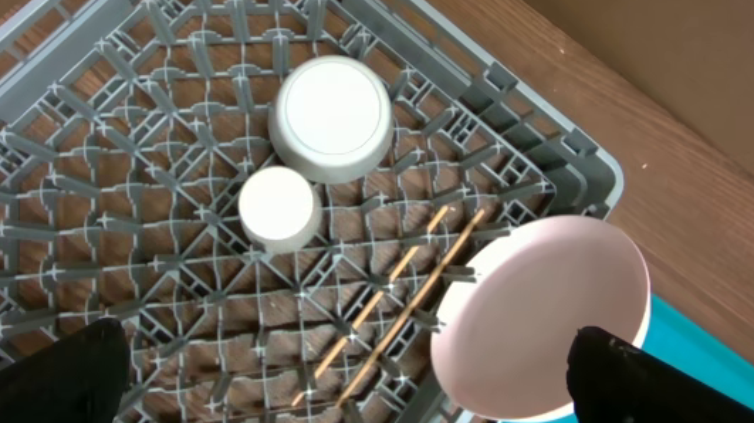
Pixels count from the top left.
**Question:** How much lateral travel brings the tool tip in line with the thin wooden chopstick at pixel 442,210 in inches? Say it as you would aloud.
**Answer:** four inches right

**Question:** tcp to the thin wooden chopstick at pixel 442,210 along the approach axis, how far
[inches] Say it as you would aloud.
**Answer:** thirteen inches

